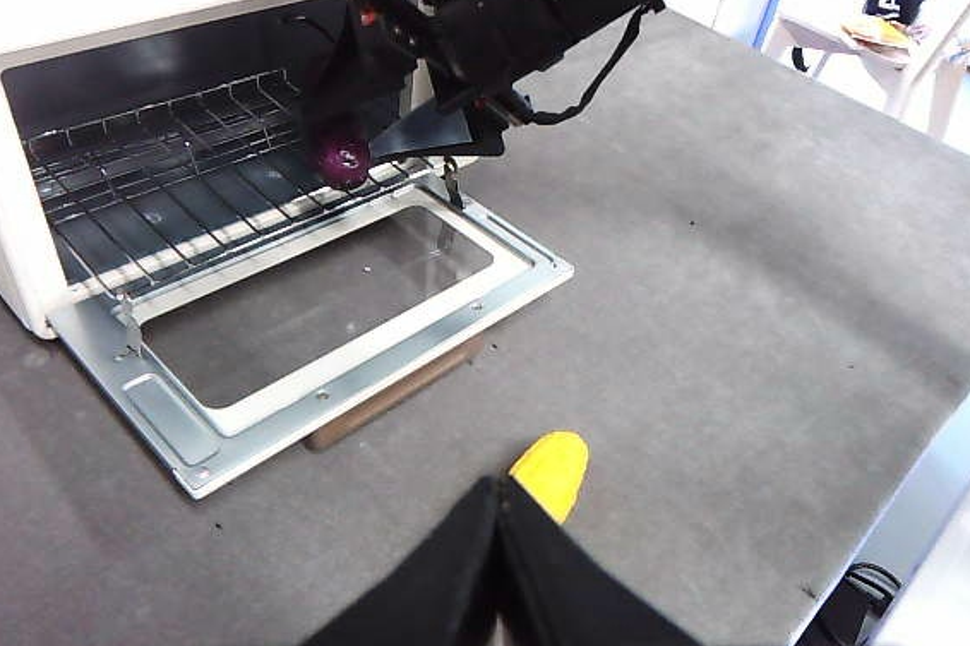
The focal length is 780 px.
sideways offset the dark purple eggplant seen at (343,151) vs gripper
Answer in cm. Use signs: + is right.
-10.1
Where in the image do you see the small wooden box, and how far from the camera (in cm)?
small wooden box not found
